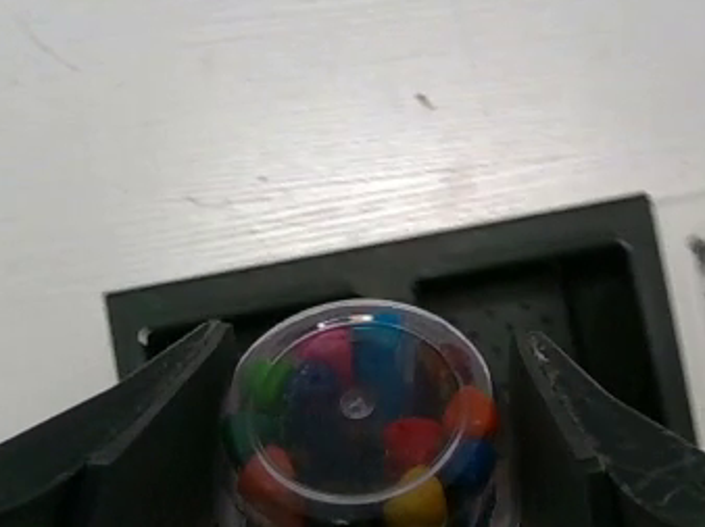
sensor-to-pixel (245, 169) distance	41 cm.
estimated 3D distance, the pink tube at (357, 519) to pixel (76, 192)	34 cm.
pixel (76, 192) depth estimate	41 cm.
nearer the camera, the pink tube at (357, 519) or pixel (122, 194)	The pink tube at (357, 519).
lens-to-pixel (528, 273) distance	36 cm.
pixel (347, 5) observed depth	41 cm.
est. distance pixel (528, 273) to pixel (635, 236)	10 cm.
